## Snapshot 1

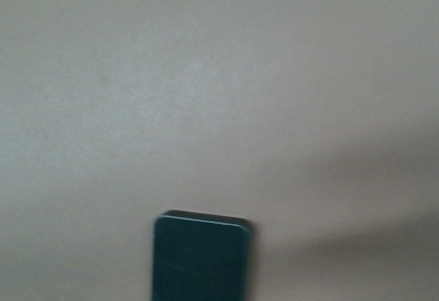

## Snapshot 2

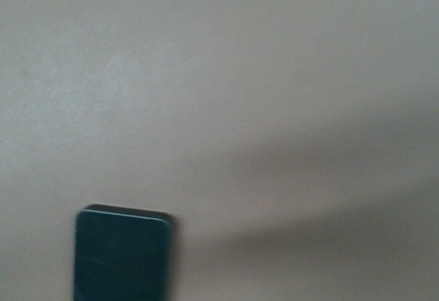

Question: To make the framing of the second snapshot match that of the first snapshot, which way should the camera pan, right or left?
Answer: left

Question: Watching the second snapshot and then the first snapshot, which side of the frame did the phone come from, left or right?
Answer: left

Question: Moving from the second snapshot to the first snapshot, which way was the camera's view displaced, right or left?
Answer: left

